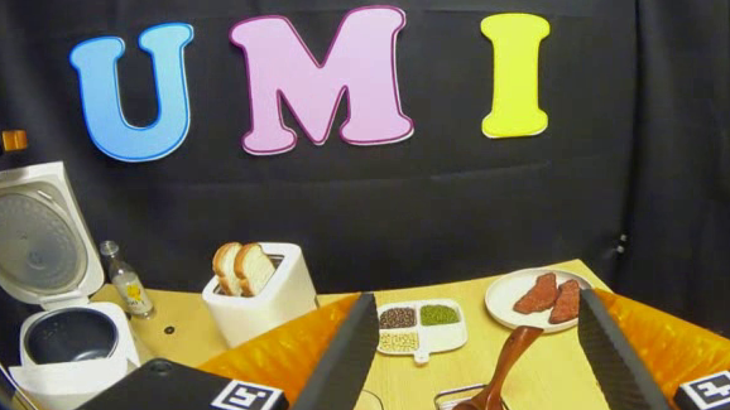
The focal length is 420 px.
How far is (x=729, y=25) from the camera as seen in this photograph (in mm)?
548

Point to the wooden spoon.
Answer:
(491, 391)

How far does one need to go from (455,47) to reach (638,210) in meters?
0.691

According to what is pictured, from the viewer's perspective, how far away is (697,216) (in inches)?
29.62

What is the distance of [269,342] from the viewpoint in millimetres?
119

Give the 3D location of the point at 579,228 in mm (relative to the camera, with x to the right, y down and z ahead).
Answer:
(532, 90, 938)

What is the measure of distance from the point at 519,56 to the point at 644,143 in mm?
437

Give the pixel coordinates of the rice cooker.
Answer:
(61,309)

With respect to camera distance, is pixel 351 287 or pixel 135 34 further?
pixel 351 287

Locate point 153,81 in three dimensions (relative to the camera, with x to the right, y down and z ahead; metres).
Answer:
(-0.471, -0.256, 0.753)

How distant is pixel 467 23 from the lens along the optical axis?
2.449 feet

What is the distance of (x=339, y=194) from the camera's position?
862 mm

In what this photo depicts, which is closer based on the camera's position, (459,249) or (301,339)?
(301,339)

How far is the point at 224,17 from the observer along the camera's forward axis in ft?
2.360

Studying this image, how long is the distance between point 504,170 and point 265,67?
0.570 meters

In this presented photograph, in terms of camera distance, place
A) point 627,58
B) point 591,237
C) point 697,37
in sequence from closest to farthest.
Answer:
point 697,37 → point 627,58 → point 591,237

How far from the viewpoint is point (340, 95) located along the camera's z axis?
78.7 centimetres

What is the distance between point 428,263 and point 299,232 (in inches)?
11.69

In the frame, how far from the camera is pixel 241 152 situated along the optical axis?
2.700 feet
